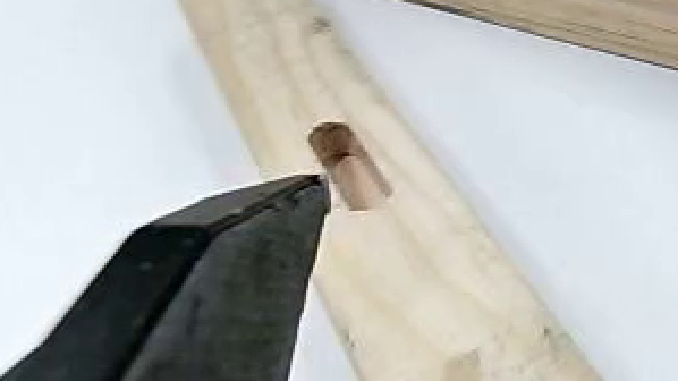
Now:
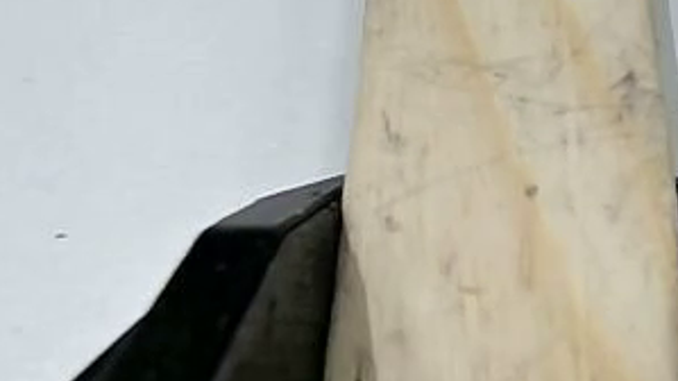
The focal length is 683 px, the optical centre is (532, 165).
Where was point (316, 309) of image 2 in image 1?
on the gripper
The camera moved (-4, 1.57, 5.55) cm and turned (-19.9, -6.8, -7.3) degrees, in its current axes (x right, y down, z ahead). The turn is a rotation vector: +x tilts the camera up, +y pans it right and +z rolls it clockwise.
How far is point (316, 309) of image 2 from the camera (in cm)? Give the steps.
In image 1: it moves with the camera, so can't triangulate
Estimated depth ≈ 7.6 cm
